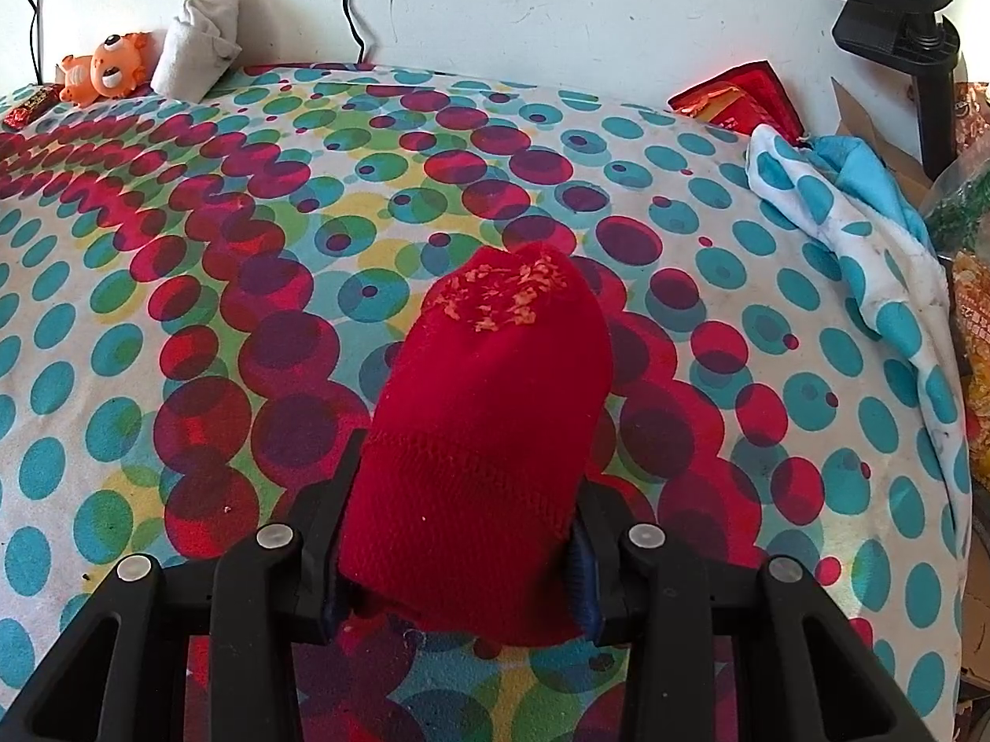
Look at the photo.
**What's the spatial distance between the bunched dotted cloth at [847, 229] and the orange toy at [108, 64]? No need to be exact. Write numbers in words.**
forty-nine centimetres

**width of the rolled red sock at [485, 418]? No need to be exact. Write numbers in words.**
four centimetres

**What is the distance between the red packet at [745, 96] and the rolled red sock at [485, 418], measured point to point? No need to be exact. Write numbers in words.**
twenty-seven centimetres

